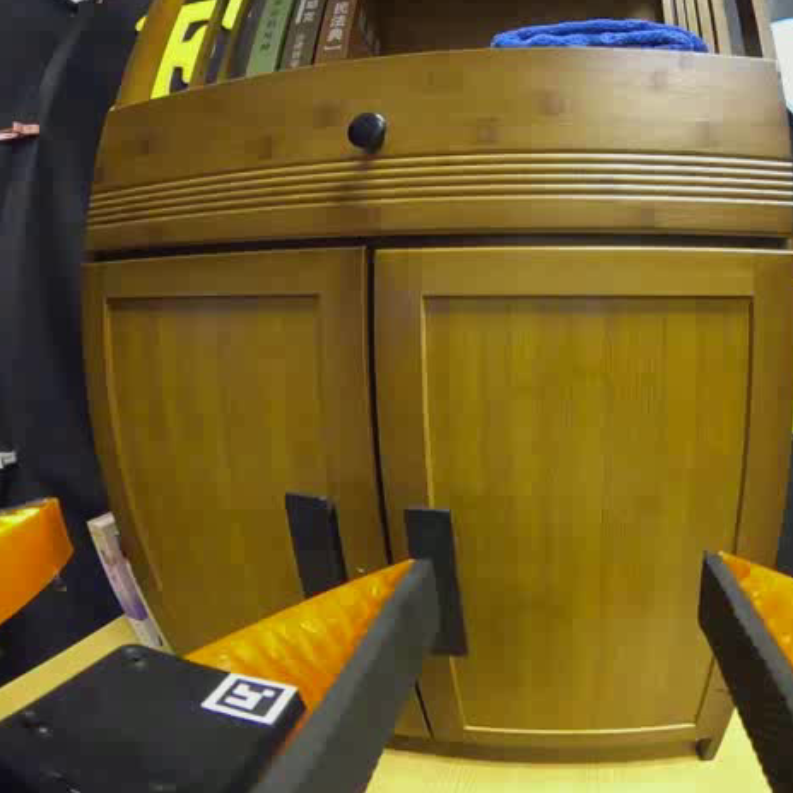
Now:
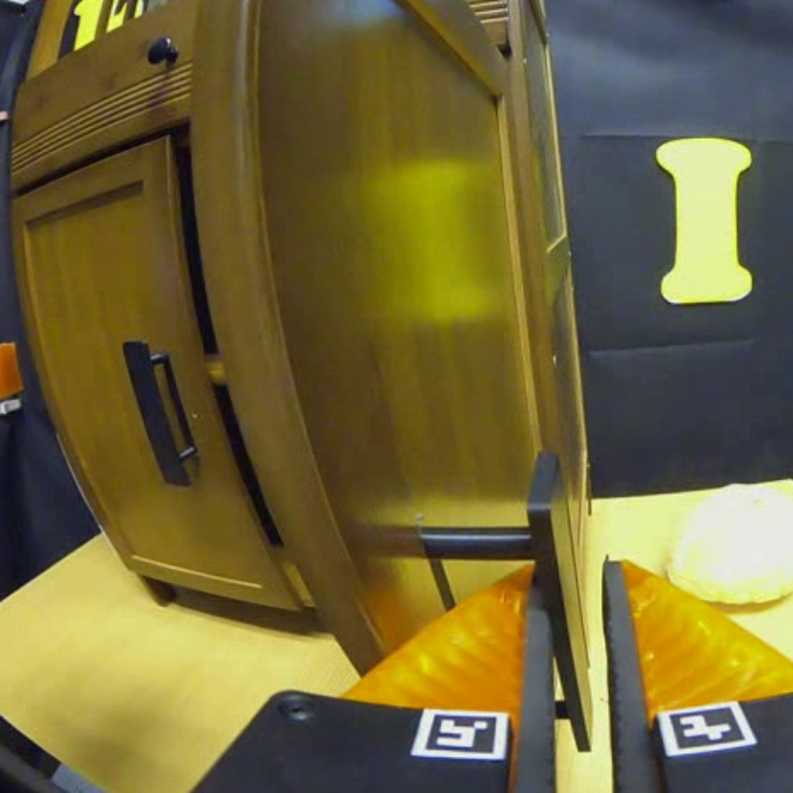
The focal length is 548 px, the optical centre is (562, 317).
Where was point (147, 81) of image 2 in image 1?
[332, 163]
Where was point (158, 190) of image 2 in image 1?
[341, 311]
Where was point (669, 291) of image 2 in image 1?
hidden
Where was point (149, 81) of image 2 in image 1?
[335, 164]
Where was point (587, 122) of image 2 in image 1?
hidden
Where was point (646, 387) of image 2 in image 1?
hidden
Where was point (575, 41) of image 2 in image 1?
hidden
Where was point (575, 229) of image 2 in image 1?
hidden
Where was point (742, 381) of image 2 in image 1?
[788, 505]
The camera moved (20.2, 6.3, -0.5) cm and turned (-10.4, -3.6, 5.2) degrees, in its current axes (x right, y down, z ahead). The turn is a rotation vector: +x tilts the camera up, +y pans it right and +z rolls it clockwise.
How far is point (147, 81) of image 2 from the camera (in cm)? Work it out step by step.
Same point in image 1: (332, 163)
Lens distortion: too large to triangulate
Estimated depth ≈ 32.4 cm
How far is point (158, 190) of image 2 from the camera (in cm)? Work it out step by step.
Same point in image 1: (341, 311)
Lens distortion: too large to triangulate
Estimated depth ≈ 34.2 cm
